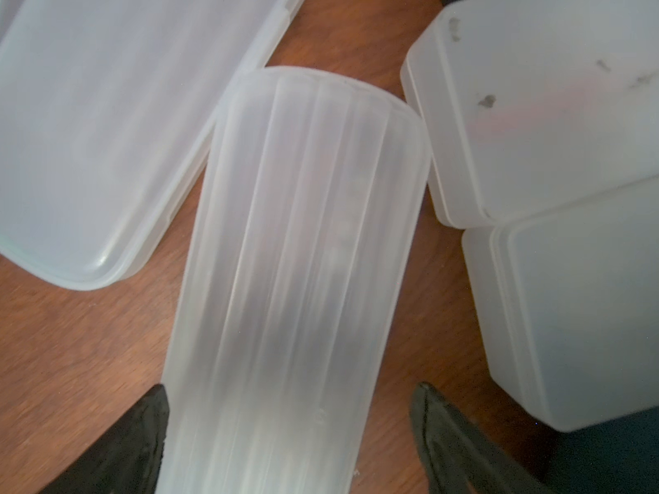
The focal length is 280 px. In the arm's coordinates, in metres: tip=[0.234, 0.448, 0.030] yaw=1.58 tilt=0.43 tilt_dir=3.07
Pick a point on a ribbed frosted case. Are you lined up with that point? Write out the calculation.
Ribbed frosted case: at (316, 175)
Spot straight below the gripper: (293, 373)
Offset right in the picture ≈ 0.008 m
Offset up in the picture ≈ 0.073 m
Picture right, in the arm's axes = (cos(yaw), sin(yaw)) = (cos(1.58), sin(1.58)) = (-0.009, 1.000)
Picture up, in the arm's axes = (-sin(yaw), cos(yaw)) = (-1.000, -0.009)
Move = offset right × picture right + offset up × picture up = 0.008 × (-0.009, 1.000) + 0.073 × (-1.000, -0.009) = (-0.073, 0.007) m
New position = tip + move = (0.234, 0.448) + (-0.073, 0.007) = (0.161, 0.455) m
Distance to move = √((-0.073)² + 0.007²) = 0.073 m
Lined up (within 0.02 m)? 0.073 ≥ 0.02, so no
